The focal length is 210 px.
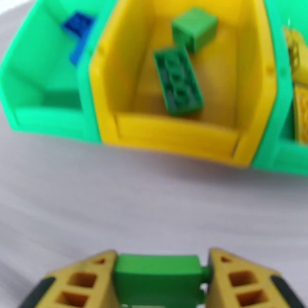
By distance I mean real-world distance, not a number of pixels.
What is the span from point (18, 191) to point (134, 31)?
22.0 cm

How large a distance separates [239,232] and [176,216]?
62 millimetres

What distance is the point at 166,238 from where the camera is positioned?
0.605 feet

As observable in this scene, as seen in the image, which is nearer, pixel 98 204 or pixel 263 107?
pixel 263 107

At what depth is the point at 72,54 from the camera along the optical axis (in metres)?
0.19

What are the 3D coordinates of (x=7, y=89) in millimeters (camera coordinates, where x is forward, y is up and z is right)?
(167, 65, -151)

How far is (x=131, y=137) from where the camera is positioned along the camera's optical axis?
16.3 cm

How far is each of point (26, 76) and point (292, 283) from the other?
1.208 ft

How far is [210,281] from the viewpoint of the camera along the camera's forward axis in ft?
0.23

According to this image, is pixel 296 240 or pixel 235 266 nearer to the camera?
pixel 235 266

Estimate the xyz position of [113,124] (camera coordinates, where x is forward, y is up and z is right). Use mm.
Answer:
(156, 22, -30)

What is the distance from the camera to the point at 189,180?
18.9 cm

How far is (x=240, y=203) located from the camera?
178 mm

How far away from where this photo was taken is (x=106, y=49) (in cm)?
13.0

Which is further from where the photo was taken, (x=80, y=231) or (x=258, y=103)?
(x=80, y=231)

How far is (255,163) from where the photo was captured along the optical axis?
0.15 meters

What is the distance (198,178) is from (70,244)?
0.15 m
